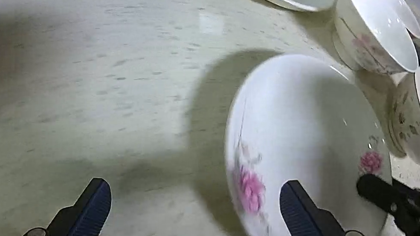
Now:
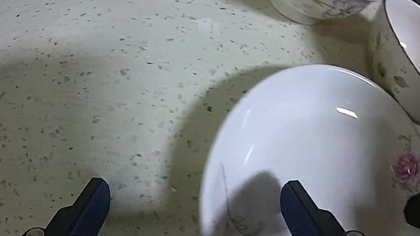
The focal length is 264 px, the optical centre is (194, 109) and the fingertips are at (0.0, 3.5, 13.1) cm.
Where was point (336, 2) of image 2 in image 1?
[387, 66]
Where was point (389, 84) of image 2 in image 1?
[404, 128]
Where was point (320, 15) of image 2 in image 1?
[370, 69]
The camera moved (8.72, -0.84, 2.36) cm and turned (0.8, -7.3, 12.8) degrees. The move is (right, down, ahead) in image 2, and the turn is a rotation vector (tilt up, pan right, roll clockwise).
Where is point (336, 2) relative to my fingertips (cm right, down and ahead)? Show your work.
In image 1: (387, 66)
Lens distortion: too large to triangulate
Depth: about 12.9 cm
Right of the camera: about 8.3 cm
Down from the camera: about -6.3 cm
Offset = (right, down, depth) - fingertips = (8.3, -6.3, 12.9) - (0.0, 3.5, 13.1) = (8.3, -9.8, -0.2) cm
Would the fingertips close on that exact spot? no
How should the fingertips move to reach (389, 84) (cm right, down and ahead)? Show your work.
In image 1: (404, 128)
Lens distortion: too large to triangulate
Depth: about 13.0 cm
Right of the camera: about 12.0 cm
Down from the camera: about -1.6 cm
Offset = (right, down, depth) - fingertips = (12.0, -1.6, 13.0) - (0.0, 3.5, 13.1) = (12.0, -5.1, -0.1) cm
Would the fingertips close on that exact spot? no
